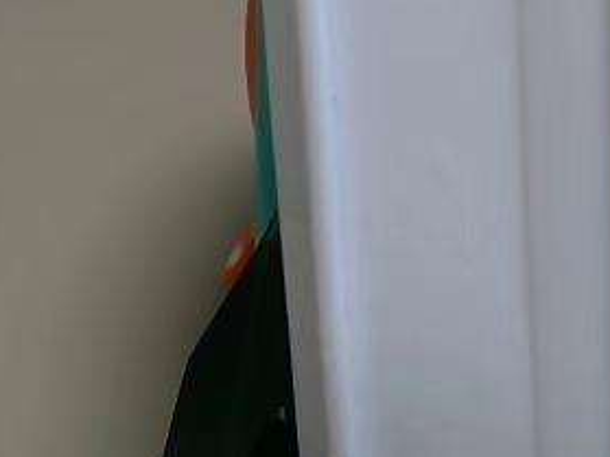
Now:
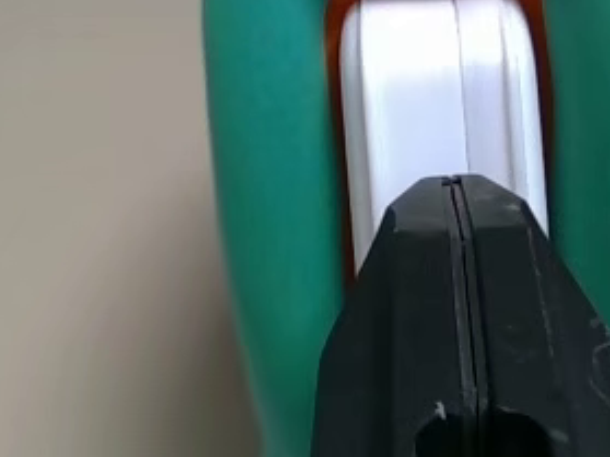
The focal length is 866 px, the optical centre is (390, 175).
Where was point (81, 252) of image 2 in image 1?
[78, 232]
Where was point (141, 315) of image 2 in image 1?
[137, 289]
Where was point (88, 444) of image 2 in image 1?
[99, 404]
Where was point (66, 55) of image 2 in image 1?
[46, 45]
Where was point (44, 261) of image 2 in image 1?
[44, 241]
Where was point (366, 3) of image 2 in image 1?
moved
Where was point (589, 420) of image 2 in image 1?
on the gripper
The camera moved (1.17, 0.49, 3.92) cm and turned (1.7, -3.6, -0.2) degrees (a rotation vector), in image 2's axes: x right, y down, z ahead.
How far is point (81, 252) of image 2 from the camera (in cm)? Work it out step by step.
Match in image 1: (78, 232)
Lens distortion: small
With the camera's turn undone = (78, 232) rotated by (-1.7, 3.6, 0.2) degrees = (137, 255)
Disparity in x = 137 - 81 = 56 px
Pixels from centre = 137 - 390 = -253 px
Depth = (focal length × move right - pixels from centre × move ahead) / disparity = (866 × 1.17 - (-253) × 3.92) / 56 = (1013.22 - (-991.76)) / 56 = 2004.98 / 56 = 35.8 cm
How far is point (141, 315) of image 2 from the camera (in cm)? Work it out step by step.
Match in image 1: (137, 289)
Lens distortion: small
With the camera's turn undone = (137, 289) rotated by (-1.7, 3.6, 0.2) degrees = (194, 312)
Disparity in x = 194 - 141 = 53 px
Pixels from centre = 194 - 390 = -196 px
Depth = (focal length × move right - pixels from centre × move ahead) / disparity = (866 × 1.17 - (-196) × 3.92) / 53 = (1013.22 - (-768.32)) / 53 = 1781.54 / 53 = 33.6 cm
